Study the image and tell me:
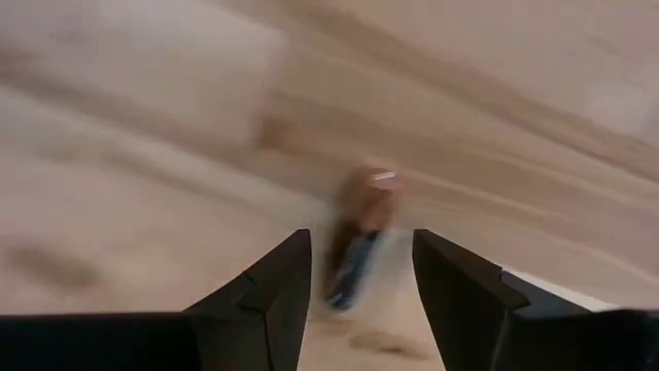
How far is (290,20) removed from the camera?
0.09 meters

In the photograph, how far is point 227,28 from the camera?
96 millimetres

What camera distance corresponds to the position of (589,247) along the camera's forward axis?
4.61 inches

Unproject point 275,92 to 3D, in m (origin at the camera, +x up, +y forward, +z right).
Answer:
(0.028, 0.102, -0.019)

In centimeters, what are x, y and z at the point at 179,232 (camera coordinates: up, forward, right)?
(-1.7, 12.2, -5.8)

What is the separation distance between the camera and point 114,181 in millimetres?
116

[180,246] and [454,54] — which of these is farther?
[180,246]

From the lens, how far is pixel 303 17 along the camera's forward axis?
9.4 cm

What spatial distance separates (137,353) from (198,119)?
3.35 inches

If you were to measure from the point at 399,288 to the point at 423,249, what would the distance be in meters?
0.04

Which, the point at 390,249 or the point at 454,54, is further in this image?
the point at 390,249

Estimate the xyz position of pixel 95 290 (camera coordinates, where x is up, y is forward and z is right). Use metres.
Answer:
(-0.043, 0.135, -0.099)

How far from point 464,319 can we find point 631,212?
83mm

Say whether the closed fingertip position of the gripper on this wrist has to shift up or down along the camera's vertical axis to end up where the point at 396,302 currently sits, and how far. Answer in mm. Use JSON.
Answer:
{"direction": "down", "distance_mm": 27}

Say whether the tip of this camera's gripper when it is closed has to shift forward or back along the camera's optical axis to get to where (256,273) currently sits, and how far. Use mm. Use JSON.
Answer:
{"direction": "back", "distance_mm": 37}

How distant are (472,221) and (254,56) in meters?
0.09

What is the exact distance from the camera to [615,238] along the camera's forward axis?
11.5 centimetres

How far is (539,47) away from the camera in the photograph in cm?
9.4

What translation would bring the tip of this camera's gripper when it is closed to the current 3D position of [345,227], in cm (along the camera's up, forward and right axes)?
(0.4, 0.9, -0.7)

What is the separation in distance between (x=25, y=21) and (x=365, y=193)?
0.376 feet

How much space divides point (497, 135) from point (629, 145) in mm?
41

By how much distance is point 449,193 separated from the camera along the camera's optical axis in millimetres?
112

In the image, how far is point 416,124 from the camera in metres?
0.10

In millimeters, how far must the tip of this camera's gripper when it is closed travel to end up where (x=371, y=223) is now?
9

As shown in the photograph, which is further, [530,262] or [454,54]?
[530,262]
